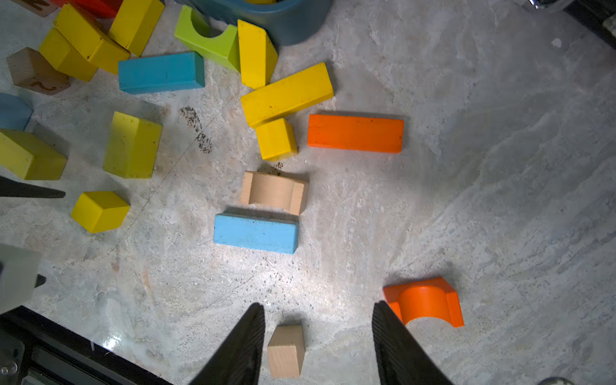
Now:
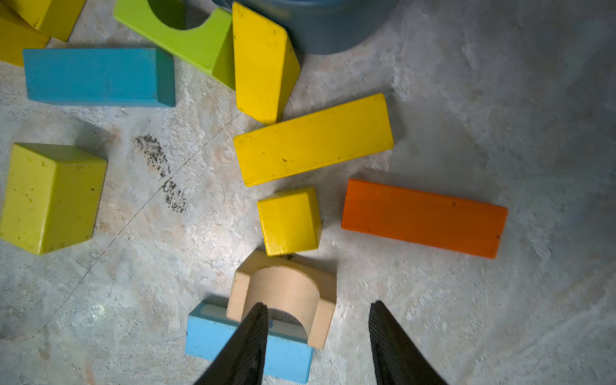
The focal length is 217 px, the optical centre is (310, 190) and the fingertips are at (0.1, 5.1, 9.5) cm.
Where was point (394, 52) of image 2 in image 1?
[331, 41]
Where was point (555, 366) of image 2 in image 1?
[458, 228]
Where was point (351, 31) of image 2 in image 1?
[303, 28]
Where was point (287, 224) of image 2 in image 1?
[272, 140]
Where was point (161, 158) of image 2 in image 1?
[196, 120]
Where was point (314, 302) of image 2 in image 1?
[292, 188]
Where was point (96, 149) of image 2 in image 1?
[155, 119]
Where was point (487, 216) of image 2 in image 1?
[392, 125]
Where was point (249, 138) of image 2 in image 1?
[249, 96]
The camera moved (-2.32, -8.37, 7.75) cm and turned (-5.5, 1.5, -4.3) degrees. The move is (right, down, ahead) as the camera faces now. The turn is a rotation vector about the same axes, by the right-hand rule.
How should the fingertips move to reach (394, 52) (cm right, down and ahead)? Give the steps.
In image 1: (331, 41)
Lens distortion: small
Without the rotation = (331, 41) rotated by (5.5, -1.5, 4.3) degrees = (339, 11)
Parallax in x = 339 - 394 = -55 px
Pixels from centre = 339 - 310 = 29 px
Depth = (focal length · move right - pixels from centre · move ahead) / parallax = (217 · (-2.32) - 29 · 7.75) / (-55) = (-503.44 - 224.75) / (-55) = -728.19 / (-55) = 13.2 cm
Right of the camera ≈ 5.1 cm
Down from the camera ≈ -7.9 cm
Offset = (right, down, depth) - fingertips = (5.1, -7.9, 13.2) - (0.1, 5.1, 9.5) = (5.0, -13.0, 3.7) cm
Between the fingers? no
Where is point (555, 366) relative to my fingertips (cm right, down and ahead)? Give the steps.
In image 1: (458, 228)
Lens distortion: small
Without the rotation = (458, 228) rotated by (5.5, -1.5, 4.3) degrees = (445, 217)
Parallax in y = 217 - 366 = -149 px
Pixels from centre = 217 - 190 = 27 px
Depth = (focal length · move down - pixels from centre · move ahead) / parallax = (217 · (-8.37) - 27 · 7.75) / (-149) = (-1816.29 - 209.25) / (-149) = -2025.54 / (-149) = 13.6 cm
Right of the camera ≈ 15.4 cm
Down from the camera ≈ 10.4 cm
Offset = (right, down, depth) - fingertips = (15.4, 10.4, 13.6) - (0.1, 5.1, 9.5) = (15.3, 5.3, 4.1) cm
Between the fingers? no
